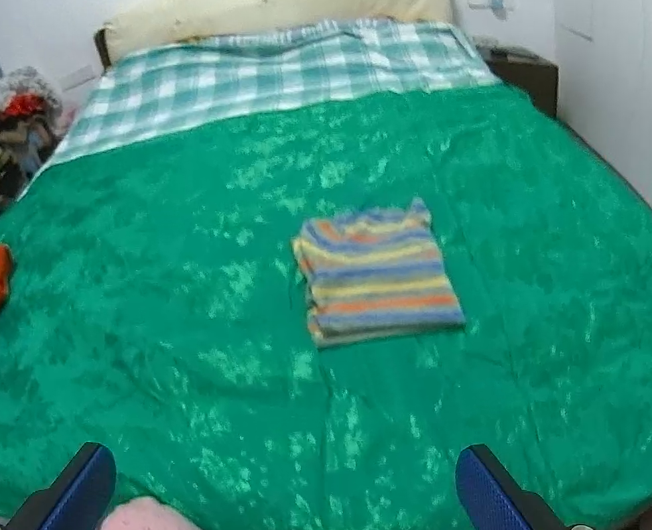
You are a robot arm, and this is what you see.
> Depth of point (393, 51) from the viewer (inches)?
It's about 60.0in away.
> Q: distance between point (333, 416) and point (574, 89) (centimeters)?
About 223.5cm, straight-line.
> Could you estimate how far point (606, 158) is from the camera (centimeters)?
Estimated at 164.1cm.
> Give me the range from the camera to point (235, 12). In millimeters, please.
The camera is 1624mm from point (235, 12).
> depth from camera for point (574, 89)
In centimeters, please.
About 178.3cm from the camera.
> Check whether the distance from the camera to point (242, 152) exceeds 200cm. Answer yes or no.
no
